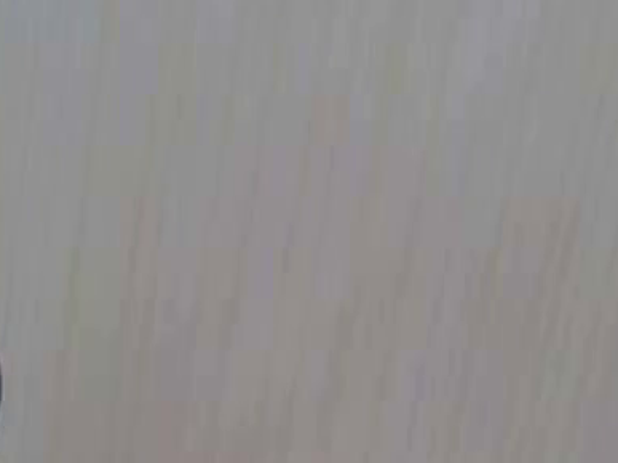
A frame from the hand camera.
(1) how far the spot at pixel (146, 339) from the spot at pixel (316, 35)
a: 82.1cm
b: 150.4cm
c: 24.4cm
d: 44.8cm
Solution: c
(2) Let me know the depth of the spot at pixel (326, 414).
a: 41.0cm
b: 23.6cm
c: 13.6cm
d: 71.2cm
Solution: d
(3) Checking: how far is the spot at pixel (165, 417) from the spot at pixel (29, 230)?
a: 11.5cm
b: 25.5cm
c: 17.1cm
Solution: c
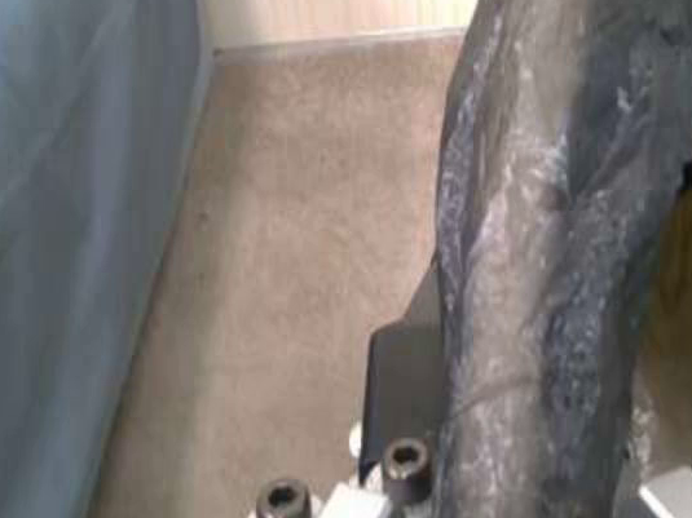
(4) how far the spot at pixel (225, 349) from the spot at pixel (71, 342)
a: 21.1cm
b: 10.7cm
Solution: a
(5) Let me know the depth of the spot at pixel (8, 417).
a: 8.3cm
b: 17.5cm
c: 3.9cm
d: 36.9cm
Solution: d
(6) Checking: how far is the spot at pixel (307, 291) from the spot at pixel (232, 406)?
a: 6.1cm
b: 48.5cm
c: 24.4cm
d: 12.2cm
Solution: d
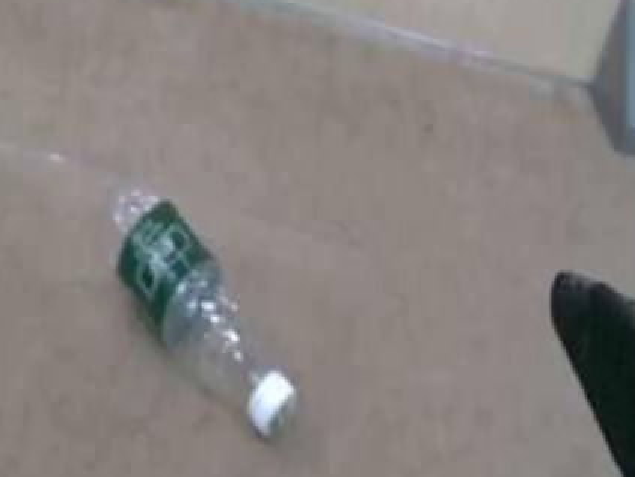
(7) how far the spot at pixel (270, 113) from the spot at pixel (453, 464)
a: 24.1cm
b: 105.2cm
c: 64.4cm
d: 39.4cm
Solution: d
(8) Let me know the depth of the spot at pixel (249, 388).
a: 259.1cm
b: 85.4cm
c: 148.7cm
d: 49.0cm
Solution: d
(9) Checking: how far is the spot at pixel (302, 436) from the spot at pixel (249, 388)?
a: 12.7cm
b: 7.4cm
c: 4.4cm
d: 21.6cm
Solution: c
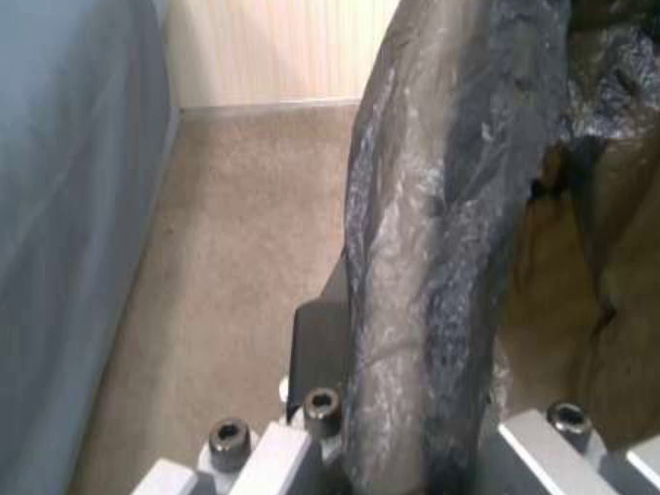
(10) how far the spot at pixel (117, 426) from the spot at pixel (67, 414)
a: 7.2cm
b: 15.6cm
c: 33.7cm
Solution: b
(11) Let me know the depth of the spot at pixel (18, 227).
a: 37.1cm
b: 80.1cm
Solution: a
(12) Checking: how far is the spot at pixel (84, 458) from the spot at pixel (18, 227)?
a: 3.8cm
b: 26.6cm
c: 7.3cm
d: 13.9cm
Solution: b
